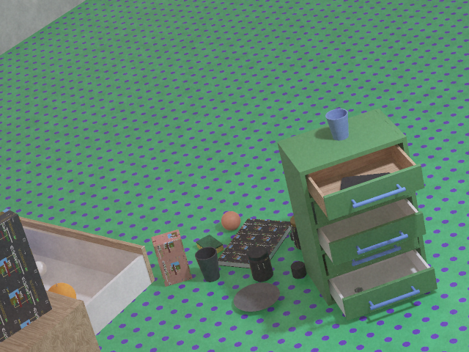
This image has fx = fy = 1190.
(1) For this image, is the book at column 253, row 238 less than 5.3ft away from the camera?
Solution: no
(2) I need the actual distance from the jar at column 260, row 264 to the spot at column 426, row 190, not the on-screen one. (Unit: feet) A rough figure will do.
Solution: Just about 2ft.
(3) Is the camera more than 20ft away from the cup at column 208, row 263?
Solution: no
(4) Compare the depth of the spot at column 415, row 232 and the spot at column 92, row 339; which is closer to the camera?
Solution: the spot at column 92, row 339
